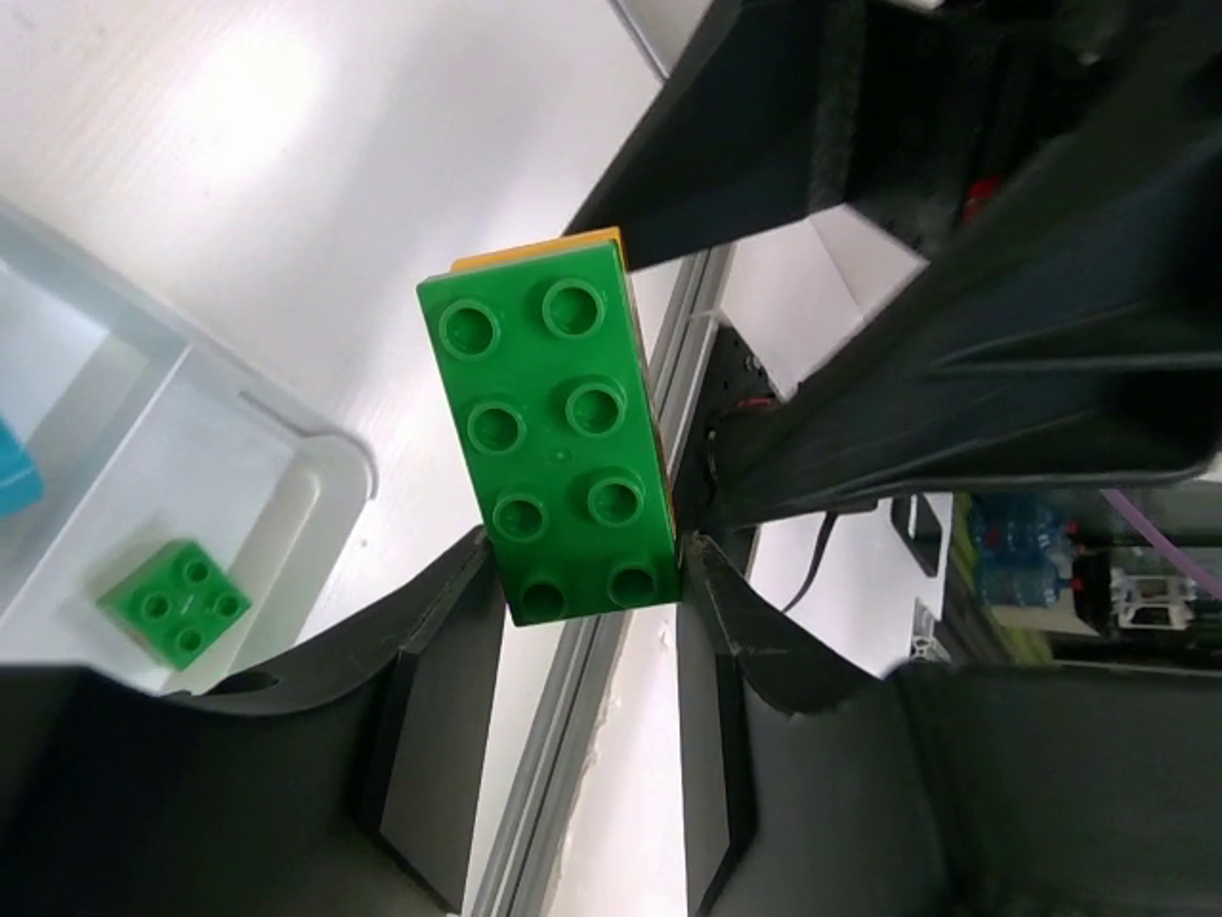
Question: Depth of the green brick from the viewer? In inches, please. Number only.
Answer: 4.8

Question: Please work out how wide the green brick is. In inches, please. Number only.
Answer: 1.2

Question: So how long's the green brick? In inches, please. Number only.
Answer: 2.5

